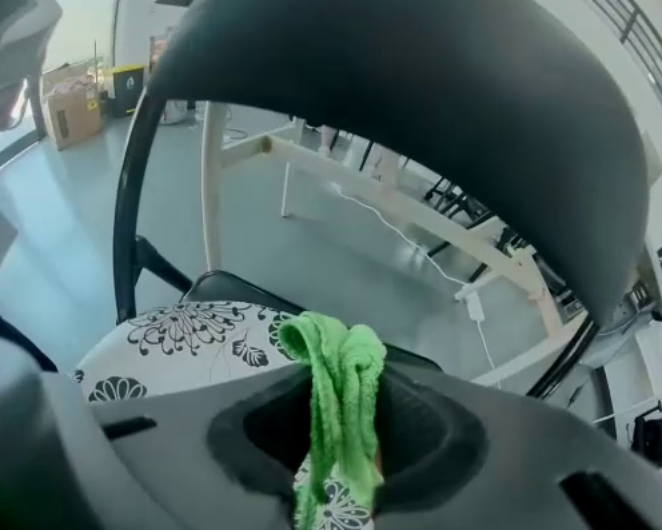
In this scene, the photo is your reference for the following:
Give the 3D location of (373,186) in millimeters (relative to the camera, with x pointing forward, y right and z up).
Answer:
(485, 105, 202)

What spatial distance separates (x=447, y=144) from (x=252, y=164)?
4.500ft

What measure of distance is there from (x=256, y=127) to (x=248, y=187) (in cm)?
112.3

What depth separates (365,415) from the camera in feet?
0.278

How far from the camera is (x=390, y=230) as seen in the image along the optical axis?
113.7 cm

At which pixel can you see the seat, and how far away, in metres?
[175, 333], 0.171 metres

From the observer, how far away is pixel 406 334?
0.764 meters

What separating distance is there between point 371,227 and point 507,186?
1034 millimetres

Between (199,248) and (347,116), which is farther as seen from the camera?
(199,248)

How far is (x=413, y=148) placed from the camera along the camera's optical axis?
10.5 centimetres

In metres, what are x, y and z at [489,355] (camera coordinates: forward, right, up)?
(0.772, 0.774, -0.456)

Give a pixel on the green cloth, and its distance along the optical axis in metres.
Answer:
(338, 393), 0.089 metres

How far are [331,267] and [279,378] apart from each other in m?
0.793

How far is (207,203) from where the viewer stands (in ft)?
1.355

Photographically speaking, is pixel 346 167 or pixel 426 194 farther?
pixel 426 194

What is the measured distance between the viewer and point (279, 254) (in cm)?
85.0

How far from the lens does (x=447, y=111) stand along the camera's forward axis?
3.32 inches

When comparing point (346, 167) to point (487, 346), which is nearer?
point (346, 167)

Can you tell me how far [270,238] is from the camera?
0.888 meters
